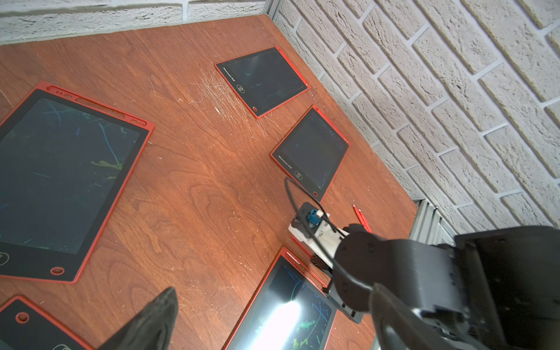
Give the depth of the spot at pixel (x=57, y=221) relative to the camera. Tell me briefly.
Maybe 22.9 cm.
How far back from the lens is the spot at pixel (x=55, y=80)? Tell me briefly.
28.1 cm from the camera.
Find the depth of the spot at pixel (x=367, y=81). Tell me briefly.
52.8 cm or so.
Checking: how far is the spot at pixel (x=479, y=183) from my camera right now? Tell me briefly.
About 48.8 cm.
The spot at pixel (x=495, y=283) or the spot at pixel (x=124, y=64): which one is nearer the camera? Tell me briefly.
The spot at pixel (x=495, y=283), it seems.
